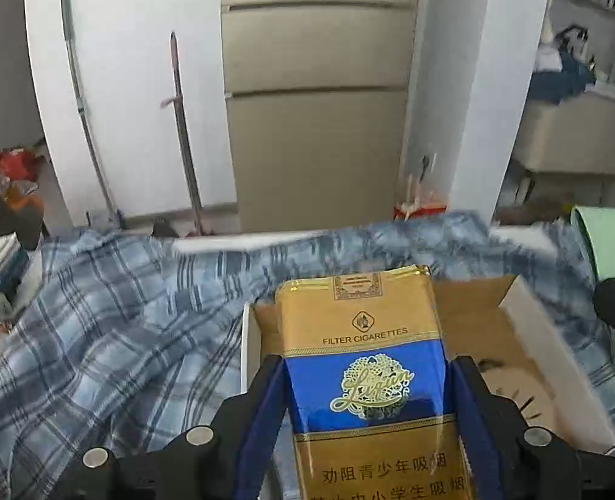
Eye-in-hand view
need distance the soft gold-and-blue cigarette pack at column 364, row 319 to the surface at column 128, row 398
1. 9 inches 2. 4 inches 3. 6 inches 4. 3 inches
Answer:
1
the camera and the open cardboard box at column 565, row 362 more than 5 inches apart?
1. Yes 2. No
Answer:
1
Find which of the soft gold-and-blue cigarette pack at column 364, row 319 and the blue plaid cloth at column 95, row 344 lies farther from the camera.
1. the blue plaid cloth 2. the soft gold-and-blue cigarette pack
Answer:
1
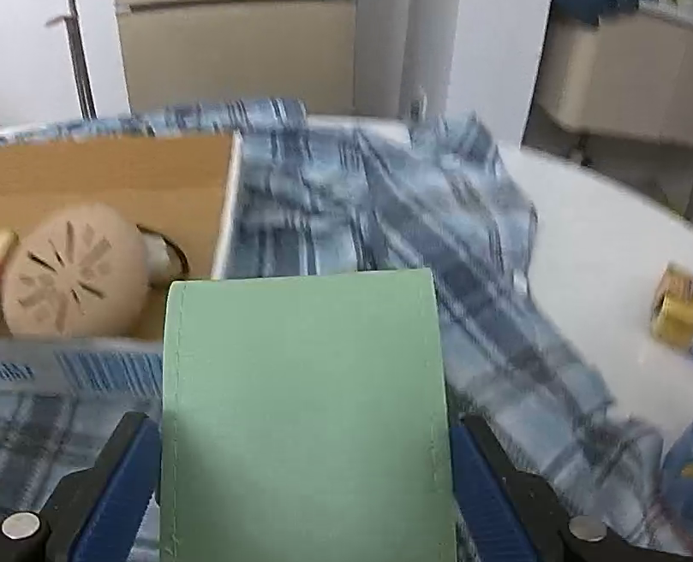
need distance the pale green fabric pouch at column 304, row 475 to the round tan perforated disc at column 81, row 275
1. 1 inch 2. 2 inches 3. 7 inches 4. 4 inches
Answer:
3
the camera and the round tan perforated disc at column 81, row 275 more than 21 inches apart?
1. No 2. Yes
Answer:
1
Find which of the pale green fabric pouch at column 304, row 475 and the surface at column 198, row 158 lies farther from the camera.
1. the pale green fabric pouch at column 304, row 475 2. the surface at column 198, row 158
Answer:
2
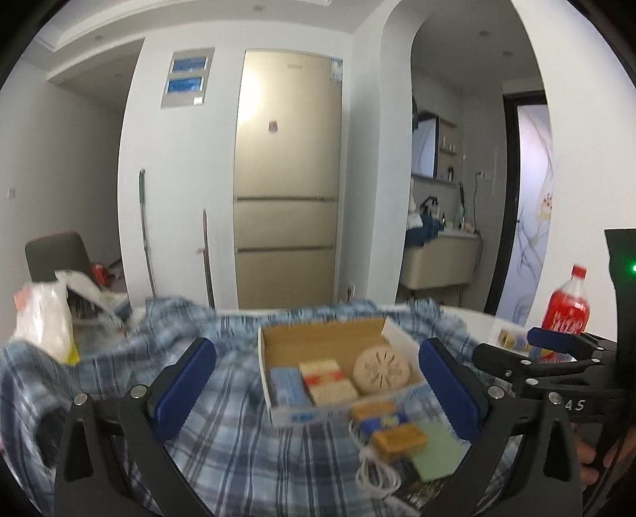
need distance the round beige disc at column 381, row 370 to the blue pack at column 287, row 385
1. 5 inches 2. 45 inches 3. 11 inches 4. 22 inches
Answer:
1
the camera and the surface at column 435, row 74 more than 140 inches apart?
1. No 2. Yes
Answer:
1
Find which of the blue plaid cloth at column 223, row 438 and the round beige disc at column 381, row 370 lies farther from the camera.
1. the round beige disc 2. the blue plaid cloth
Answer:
1
